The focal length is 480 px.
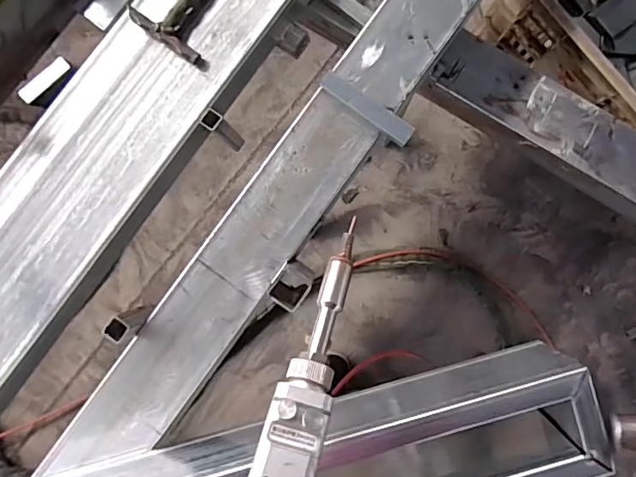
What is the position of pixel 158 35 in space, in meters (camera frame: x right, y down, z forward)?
(-0.172, -0.222, 0.522)

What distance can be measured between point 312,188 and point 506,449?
37.35 inches

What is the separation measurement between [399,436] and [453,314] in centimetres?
85.7

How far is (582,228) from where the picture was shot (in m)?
1.166

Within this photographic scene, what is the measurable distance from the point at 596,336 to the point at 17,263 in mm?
1210

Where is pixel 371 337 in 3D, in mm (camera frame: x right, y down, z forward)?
(137, 237, 1213)

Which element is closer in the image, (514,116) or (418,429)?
(418,429)

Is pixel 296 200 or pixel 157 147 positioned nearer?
pixel 296 200

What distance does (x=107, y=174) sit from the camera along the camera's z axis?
0.539 metres

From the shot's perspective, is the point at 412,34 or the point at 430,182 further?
the point at 430,182

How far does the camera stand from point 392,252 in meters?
1.206

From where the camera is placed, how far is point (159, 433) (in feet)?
1.641

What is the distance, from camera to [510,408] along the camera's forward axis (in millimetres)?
390

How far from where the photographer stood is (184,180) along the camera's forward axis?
4.025ft

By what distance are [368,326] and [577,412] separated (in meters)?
0.842

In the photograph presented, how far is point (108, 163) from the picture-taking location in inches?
21.26

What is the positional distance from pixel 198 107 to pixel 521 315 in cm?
96.3

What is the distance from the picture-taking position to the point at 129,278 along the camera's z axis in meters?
1.261

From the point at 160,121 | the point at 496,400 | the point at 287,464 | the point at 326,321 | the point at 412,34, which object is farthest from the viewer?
the point at 160,121

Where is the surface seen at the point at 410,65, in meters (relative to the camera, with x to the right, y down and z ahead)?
(0.096, -0.179, 0.476)

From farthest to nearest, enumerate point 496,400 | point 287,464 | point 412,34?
1. point 412,34
2. point 496,400
3. point 287,464

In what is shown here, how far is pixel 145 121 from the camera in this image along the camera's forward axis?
0.536m

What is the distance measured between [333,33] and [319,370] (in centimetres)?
47.2
